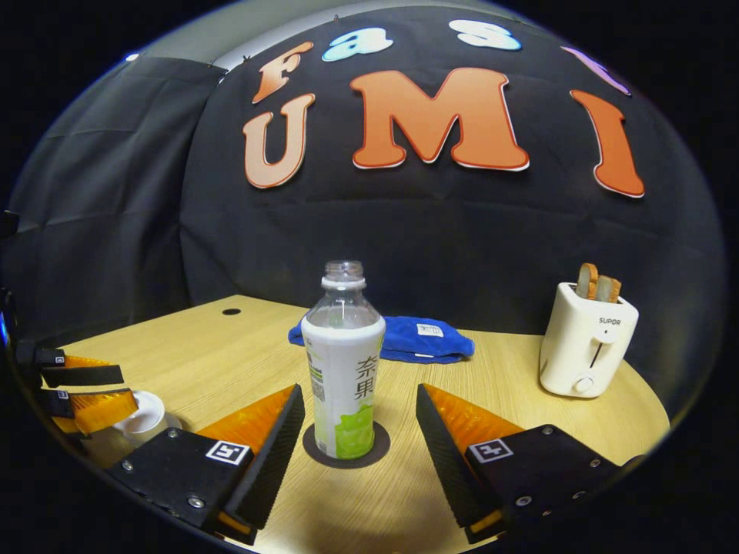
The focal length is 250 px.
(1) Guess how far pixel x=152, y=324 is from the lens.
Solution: Pixel x=152, y=324 appears at a camera distance of 42.7 cm.
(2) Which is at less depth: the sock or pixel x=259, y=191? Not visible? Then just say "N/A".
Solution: N/A
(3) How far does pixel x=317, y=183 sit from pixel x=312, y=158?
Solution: The vector from pixel x=312, y=158 to pixel x=317, y=183 has a length of 7.7 cm.
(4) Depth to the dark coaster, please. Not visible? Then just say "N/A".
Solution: From the viewpoint of this photo, the dark coaster is 17.4 cm away.
